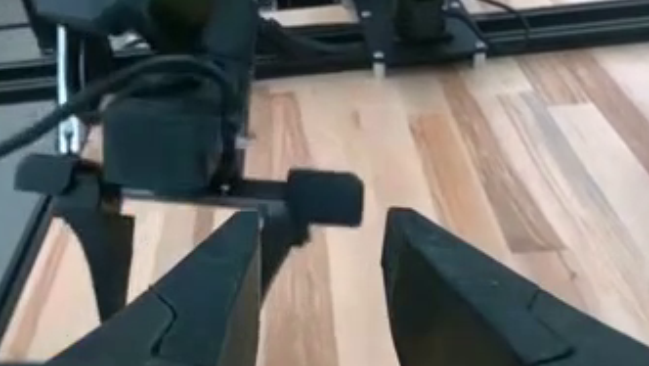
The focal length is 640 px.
checking depth order, the spot at (546, 300) or the spot at (434, 128) nearer the camera?
I'd say the spot at (546, 300).
I want the one farther from the camera, the spot at (438, 157) or the spot at (149, 79).
The spot at (438, 157) is the more distant one.
What's the as-the-crow-flies distance from the spot at (149, 79) to the spot at (546, 300)?
Roughly 23.5 centimetres in a straight line.
In this image, which is closer: the spot at (380, 122) or the spot at (227, 327)?
It's the spot at (227, 327).
Tell me the distance from the camera to the spot at (481, 169).
55.4 centimetres, roughly.
